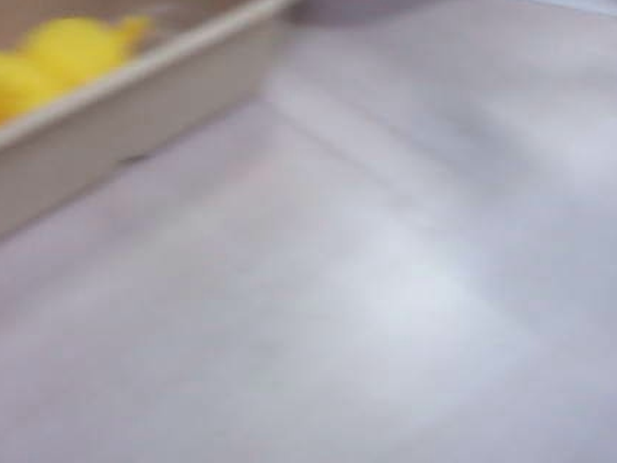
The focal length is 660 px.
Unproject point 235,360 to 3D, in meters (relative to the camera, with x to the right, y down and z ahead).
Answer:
(-0.020, 0.036, 0.184)

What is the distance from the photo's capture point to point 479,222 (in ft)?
0.698

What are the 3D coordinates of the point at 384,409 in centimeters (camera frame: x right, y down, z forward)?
(2.0, 4.7, 17.2)

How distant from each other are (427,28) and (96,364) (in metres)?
0.194

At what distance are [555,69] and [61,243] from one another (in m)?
0.197

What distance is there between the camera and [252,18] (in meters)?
0.212

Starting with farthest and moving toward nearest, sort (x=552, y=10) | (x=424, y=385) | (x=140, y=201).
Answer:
(x=552, y=10)
(x=140, y=201)
(x=424, y=385)

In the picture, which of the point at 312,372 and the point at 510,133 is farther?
the point at 510,133

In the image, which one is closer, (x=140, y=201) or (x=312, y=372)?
(x=312, y=372)

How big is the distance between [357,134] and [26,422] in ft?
0.464

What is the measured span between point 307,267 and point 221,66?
77 mm

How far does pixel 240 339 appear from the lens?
0.188 m

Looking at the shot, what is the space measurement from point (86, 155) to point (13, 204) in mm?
26

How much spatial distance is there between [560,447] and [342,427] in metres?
0.055

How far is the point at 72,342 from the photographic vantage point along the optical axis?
0.625ft

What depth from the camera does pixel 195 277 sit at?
0.669 feet

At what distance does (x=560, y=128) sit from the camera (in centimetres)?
24.0

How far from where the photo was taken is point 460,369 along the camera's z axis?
0.178m

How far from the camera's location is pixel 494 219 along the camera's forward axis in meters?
0.213

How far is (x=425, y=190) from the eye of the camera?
223 mm

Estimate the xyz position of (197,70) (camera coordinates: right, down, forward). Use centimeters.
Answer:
(-3.6, -5.2, 21.9)

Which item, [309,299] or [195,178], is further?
[195,178]

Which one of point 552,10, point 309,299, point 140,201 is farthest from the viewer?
point 552,10
